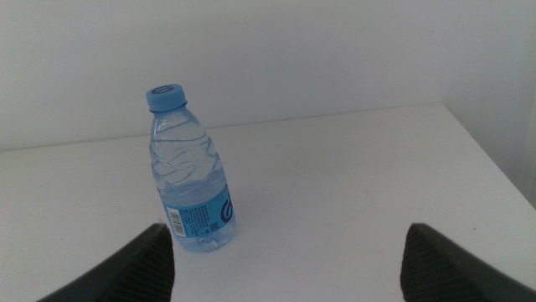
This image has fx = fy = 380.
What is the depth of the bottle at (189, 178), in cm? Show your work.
Physical size: about 16.7 cm
Edge pixels: (164, 85), (209, 250)
Apparent size = sqrt((209 - 164)^2 + (250 - 85)^2) = 171 px
Depth = focal length * physical size / apparent size = 380 * 16.7 / 171 = 37.1 cm
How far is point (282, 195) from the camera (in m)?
0.454
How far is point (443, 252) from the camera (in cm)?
9.4
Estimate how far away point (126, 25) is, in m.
0.583
